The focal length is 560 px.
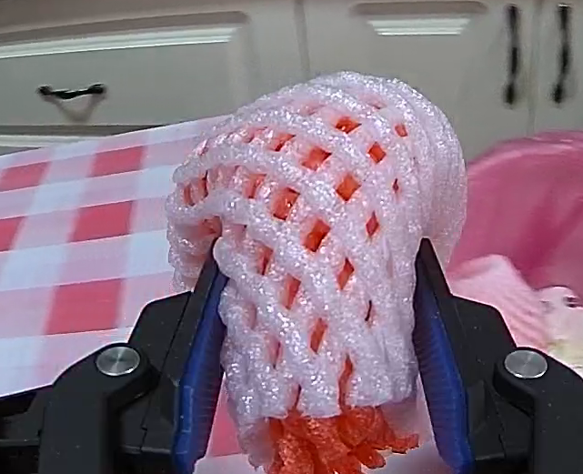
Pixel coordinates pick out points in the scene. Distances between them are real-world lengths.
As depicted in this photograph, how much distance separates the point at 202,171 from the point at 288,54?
1.987ft

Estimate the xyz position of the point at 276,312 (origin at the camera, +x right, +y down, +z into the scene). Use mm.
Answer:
(-3, 14, 101)

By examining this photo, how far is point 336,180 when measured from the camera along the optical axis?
0.108 m

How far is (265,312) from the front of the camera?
10.2 cm

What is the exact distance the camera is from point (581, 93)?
632 mm

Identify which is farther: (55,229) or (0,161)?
(0,161)

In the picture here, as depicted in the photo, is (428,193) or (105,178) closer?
(428,193)

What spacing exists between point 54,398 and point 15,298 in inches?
14.73

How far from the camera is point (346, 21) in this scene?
645mm

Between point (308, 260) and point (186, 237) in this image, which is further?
point (186, 237)

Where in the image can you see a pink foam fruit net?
(325,229)

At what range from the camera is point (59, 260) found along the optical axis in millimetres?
439

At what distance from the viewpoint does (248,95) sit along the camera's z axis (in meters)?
0.736

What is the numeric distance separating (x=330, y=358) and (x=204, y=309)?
0.079ft

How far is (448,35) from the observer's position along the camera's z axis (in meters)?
0.626

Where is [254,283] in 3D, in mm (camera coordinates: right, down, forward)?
(-7, 9, 104)

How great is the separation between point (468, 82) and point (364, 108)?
1.974ft

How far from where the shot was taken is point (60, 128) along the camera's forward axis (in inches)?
33.39
